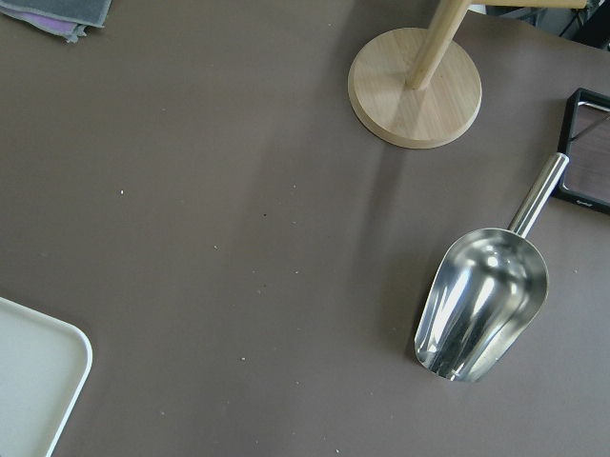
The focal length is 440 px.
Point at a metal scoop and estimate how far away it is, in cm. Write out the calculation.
Position in the image: (484, 305)
Edge pixels: (440, 376), (562, 153)
Size in the image = sqrt((562 - 440)^2 + (376 - 153)^2) = 254 px
Actual size ≈ 24.1 cm
Distance = focal length * actual size / size in the image = 440 * 24.1 / 254 = 41.7 cm
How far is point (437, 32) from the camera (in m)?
0.423
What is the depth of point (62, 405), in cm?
39.6
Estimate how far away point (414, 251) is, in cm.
44.8
